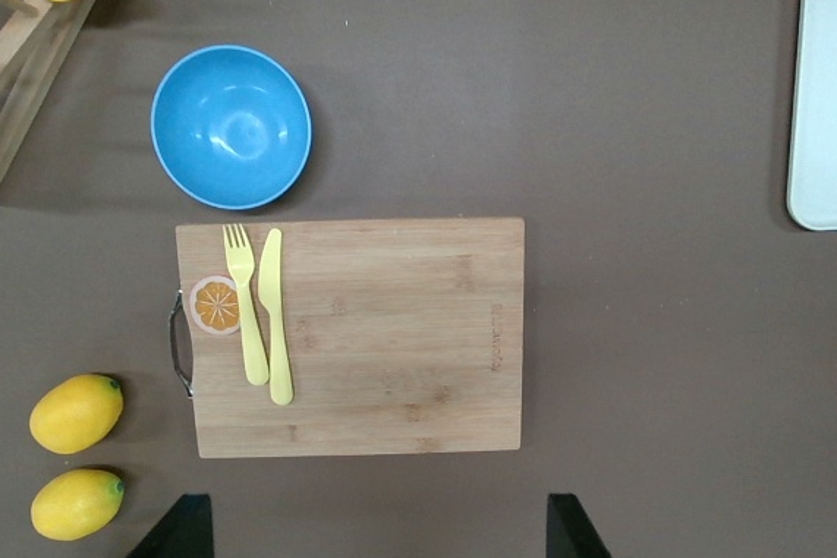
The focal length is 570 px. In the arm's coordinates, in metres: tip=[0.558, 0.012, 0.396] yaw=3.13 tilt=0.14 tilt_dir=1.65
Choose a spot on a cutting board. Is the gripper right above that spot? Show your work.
Cutting board: pixel (403, 308)
Going straight down, the gripper lands at: (400, 266)
Error right in the picture ≈ 0.002 m
Error up in the picture ≈ -0.042 m
Picture right, in the arm's axes = (cos(yaw), sin(yaw)) = (cos(3.13), sin(3.13)) = (-1.000, 0.012)
Picture up, in the arm's axes = (-sin(yaw), cos(yaw)) = (-0.012, -1.000)
Move = error right × picture right + error up × picture up = 0.002 × (-1.000, 0.012) + (-0.042) × (-0.012, -1.000) = (-0.001, 0.042) m
Target = tip + move = (0.558, 0.012) + (-0.001, 0.042) = (0.557, 0.054) m
Distance to move = √((-0.001)² + 0.042²) = 0.042 m
Lined up (within 0.02 m)? 0.042 ≥ 0.02, so no
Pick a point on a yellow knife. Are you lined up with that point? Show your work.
Yellow knife: pixel (270, 264)
Going straight down, the gripper lands at: (400, 266)
Error right in the picture ≈ -0.123 m
Error up in the picture ≈ 0.006 m
Picture right, in the arm's axes = (cos(yaw), sin(yaw)) = (cos(3.13), sin(3.13)) = (-1.000, 0.012)
Picture up, in the arm's axes = (-sin(yaw), cos(yaw)) = (-0.012, -1.000)
Move = error right × picture right + error up × picture up = -0.123 × (-1.000, 0.012) + 0.006 × (-0.012, -1.000) = (0.123, -0.007) m
Target = tip + move = (0.558, 0.012) + (0.123, -0.007) = (0.681, 0.005) m
Distance to move = √(0.123² + (-0.007)²) = 0.123 m
Lined up (within 0.02 m)? 0.123 ≥ 0.02, so no
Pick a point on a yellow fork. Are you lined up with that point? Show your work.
Yellow fork: pixel (241, 262)
Going straight down, the gripper lands at: (400, 266)
Error right in the picture ≈ -0.150 m
Error up in the picture ≈ 0.008 m
Picture right, in the arm's axes = (cos(yaw), sin(yaw)) = (cos(3.13), sin(3.13)) = (-1.000, 0.012)
Picture up, in the arm's axes = (-sin(yaw), cos(yaw)) = (-0.012, -1.000)
Move = error right × picture right + error up × picture up = -0.150 × (-1.000, 0.012) + 0.008 × (-0.012, -1.000) = (0.150, -0.010) m
Target = tip + move = (0.558, 0.012) + (0.150, -0.010) = (0.708, 0.002) m
Distance to move = √(0.150² + (-0.010)²) = 0.150 m
Lined up (within 0.02 m)? 0.150 ≥ 0.02, so no
